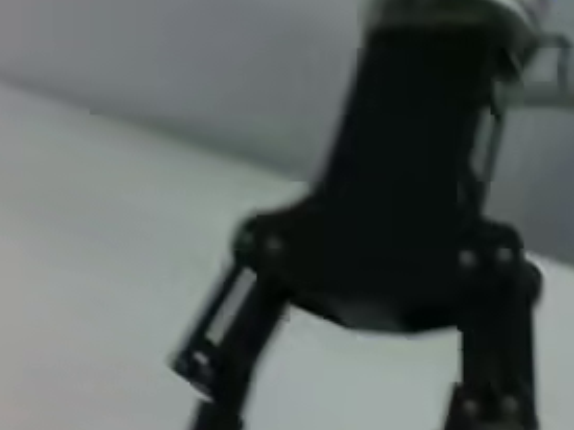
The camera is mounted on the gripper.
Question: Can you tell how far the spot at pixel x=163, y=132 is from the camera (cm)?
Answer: 83.0 cm

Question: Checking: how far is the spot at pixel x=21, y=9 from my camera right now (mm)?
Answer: 814 mm

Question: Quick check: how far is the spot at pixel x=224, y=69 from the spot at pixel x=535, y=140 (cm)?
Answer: 20.5 cm

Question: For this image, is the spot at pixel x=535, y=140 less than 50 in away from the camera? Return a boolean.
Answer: true

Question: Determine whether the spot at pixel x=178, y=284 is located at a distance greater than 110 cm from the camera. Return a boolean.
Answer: false

